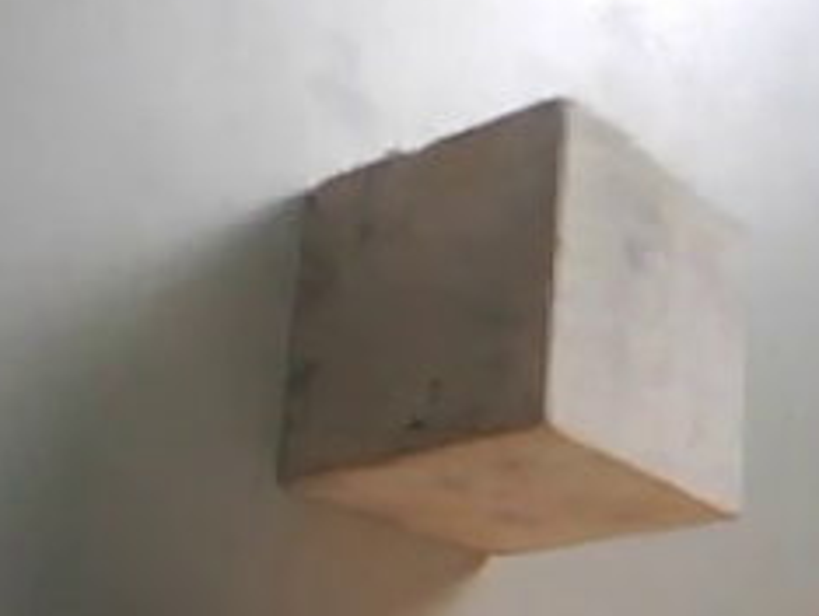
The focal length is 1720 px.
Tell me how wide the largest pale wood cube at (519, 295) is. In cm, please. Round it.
Around 5 centimetres, I'd say.
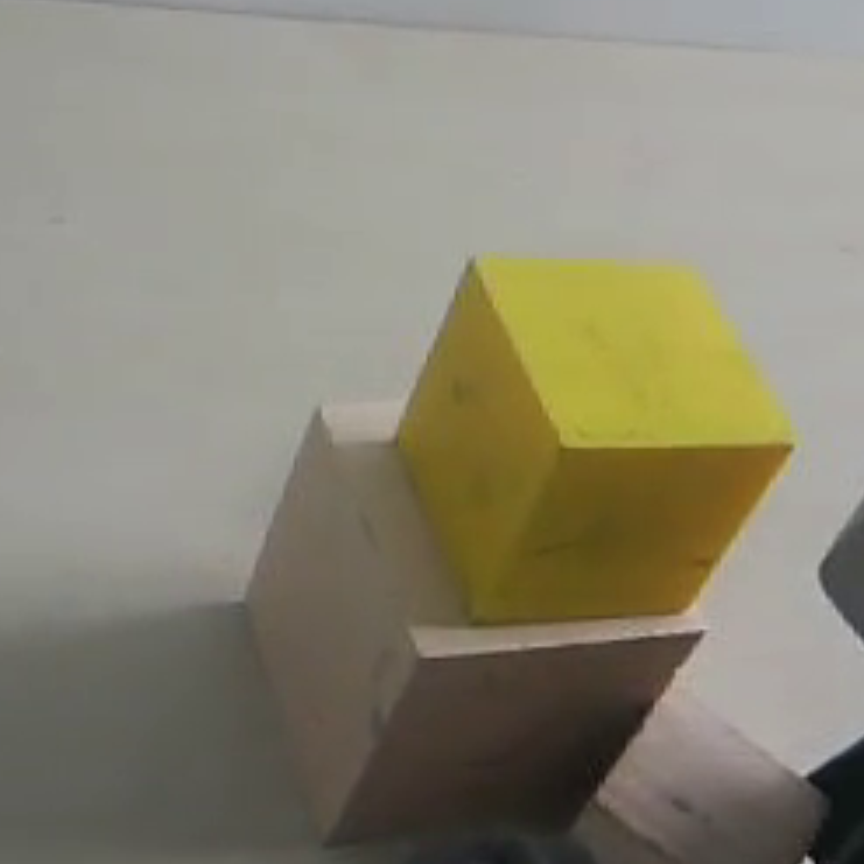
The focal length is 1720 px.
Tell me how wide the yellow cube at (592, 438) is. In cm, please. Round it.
Around 9 centimetres, I'd say.
